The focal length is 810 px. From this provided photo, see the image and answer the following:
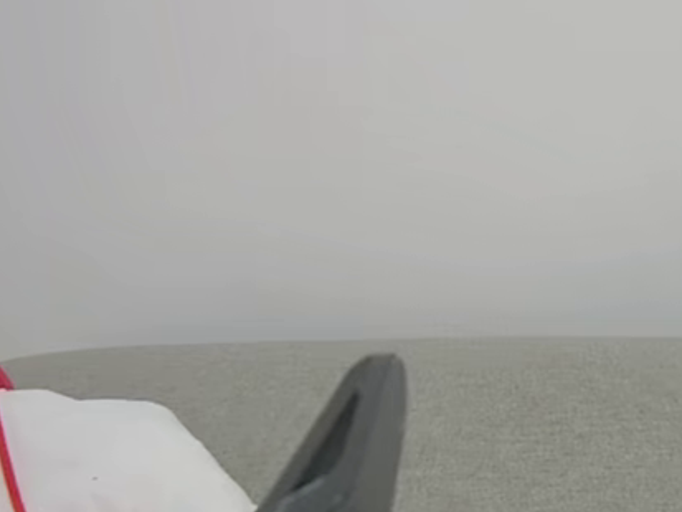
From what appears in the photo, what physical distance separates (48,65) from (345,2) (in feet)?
0.669

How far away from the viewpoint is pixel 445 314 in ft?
2.107

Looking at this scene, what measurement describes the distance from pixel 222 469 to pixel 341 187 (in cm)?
29.2

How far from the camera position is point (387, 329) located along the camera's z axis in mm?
654

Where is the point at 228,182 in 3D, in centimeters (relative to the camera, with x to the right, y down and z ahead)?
(-7.6, -5.3, 62.3)

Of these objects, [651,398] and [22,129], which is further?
[22,129]

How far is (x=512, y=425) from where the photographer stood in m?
0.370

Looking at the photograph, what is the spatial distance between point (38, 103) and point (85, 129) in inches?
1.30

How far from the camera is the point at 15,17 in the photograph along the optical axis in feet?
1.961

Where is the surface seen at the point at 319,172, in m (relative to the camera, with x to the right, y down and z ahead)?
(-0.013, -0.060, 0.610)

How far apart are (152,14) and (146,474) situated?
0.339m

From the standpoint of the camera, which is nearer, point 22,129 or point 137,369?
point 137,369

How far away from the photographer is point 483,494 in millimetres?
330

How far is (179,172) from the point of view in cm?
62.6

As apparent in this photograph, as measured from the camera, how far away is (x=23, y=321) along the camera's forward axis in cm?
69.6

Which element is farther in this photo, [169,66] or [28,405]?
[169,66]

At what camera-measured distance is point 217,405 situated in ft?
1.462

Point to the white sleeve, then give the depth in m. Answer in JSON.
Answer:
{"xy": [96, 491], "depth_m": 0.349}
